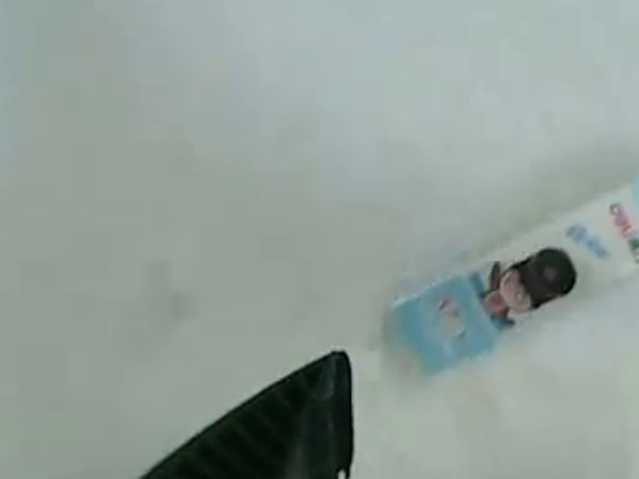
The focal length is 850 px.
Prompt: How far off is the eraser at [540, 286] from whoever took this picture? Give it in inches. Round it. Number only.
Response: 7

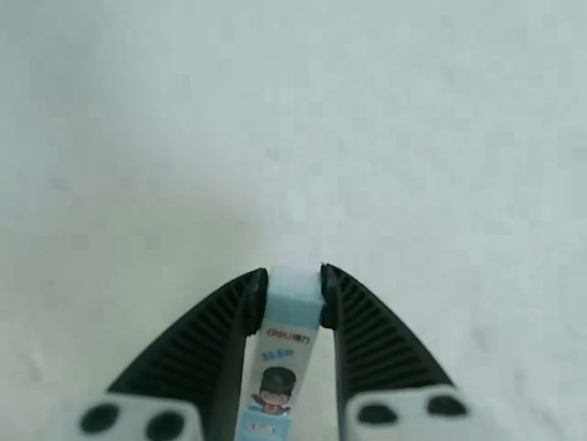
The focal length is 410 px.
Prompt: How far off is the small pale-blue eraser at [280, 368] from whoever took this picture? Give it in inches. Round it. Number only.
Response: 5

